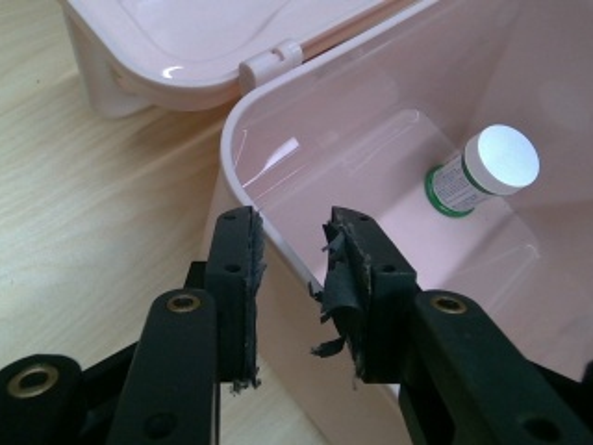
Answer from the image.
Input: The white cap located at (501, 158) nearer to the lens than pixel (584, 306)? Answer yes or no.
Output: Yes.
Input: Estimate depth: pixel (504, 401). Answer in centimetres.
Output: 5.3 cm.
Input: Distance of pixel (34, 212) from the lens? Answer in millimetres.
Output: 204 mm.
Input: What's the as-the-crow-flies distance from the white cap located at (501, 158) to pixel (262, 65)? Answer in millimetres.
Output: 176 mm.
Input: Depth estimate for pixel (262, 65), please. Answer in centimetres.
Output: 11.9 cm.
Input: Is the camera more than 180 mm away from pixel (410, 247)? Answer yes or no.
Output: Yes.
